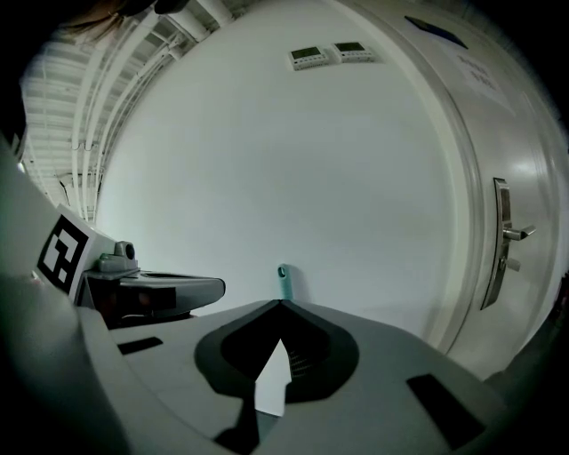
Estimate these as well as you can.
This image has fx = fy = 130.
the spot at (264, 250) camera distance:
0.272m
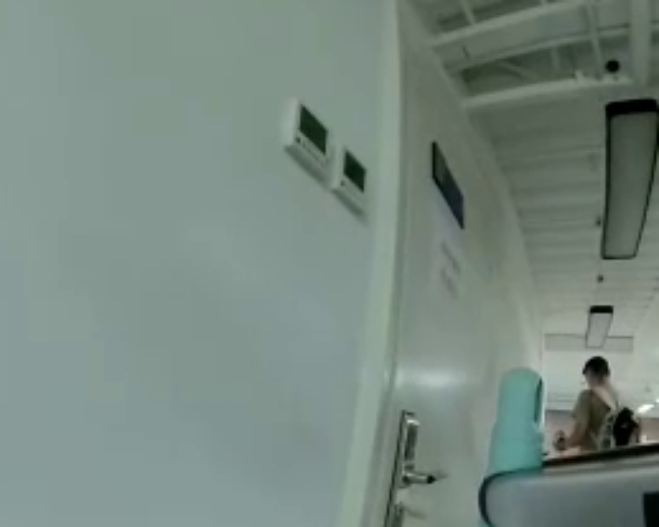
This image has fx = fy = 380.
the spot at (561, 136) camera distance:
1.903m
